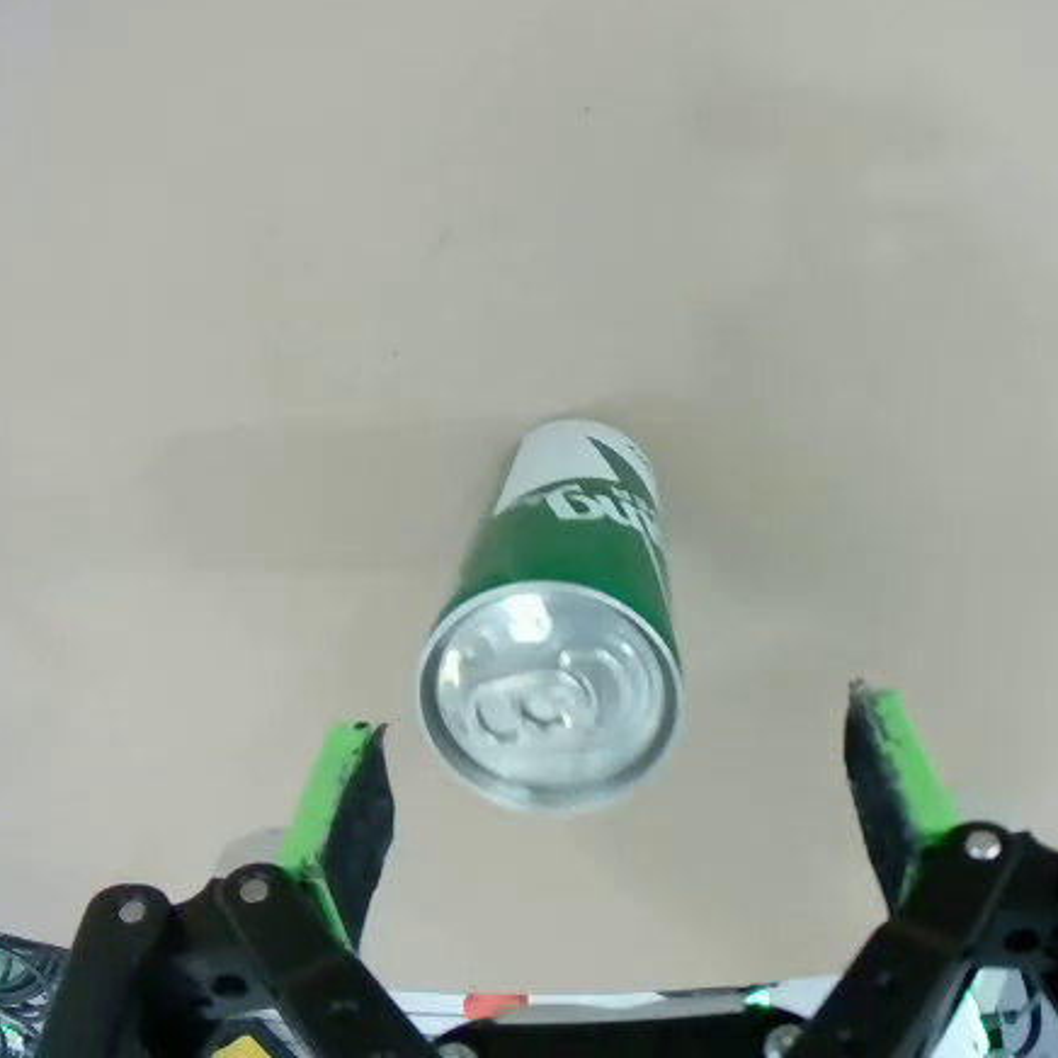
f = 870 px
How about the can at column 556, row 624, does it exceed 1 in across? yes
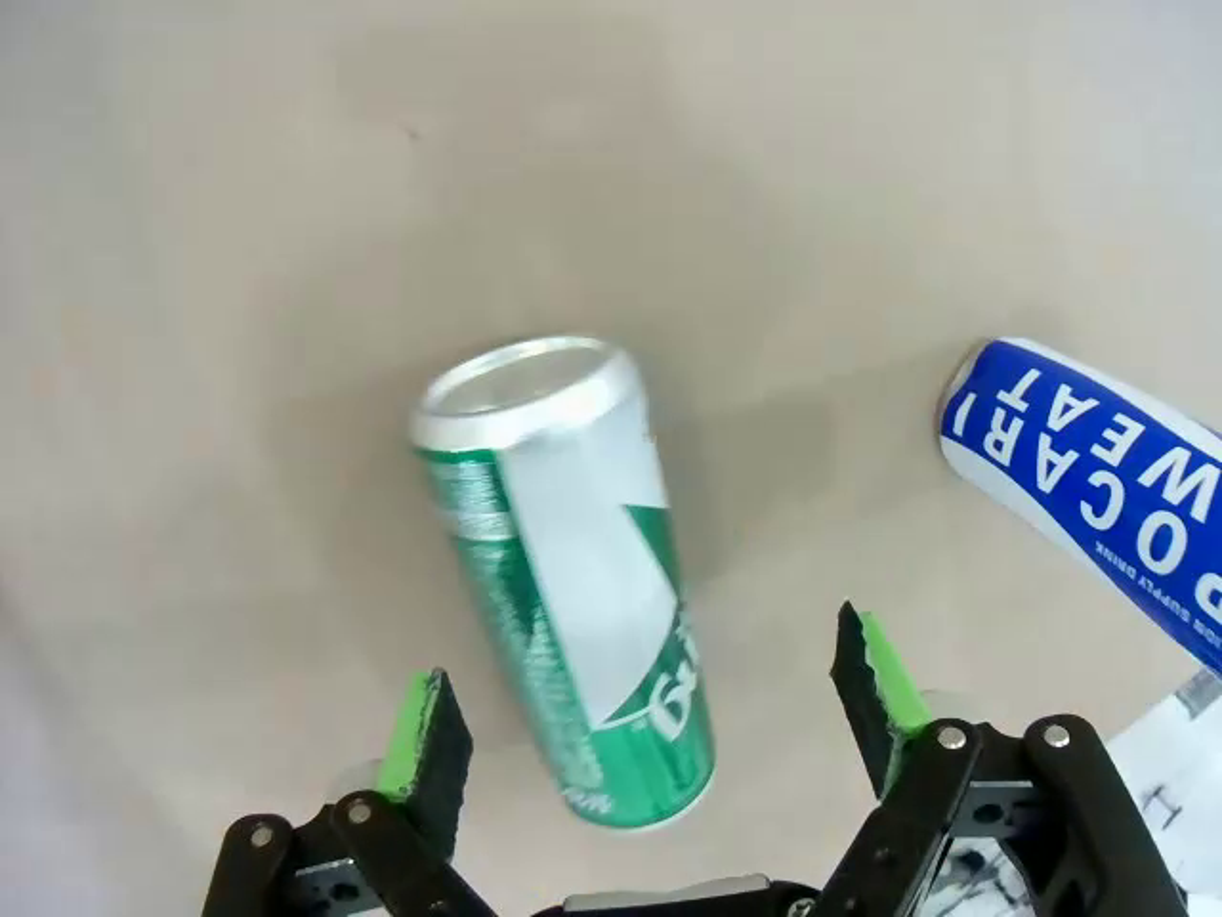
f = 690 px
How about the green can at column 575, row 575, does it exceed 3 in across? no
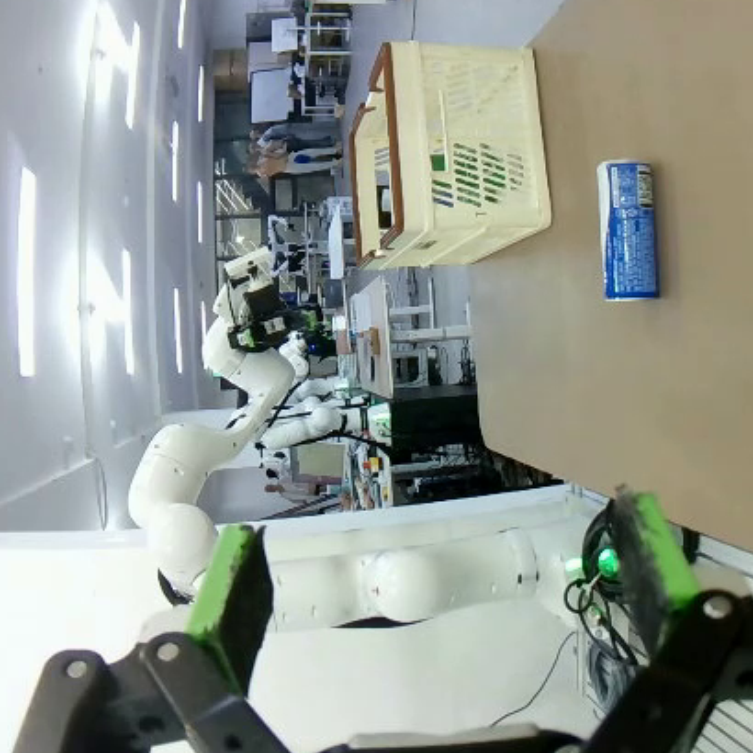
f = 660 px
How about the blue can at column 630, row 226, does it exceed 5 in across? no
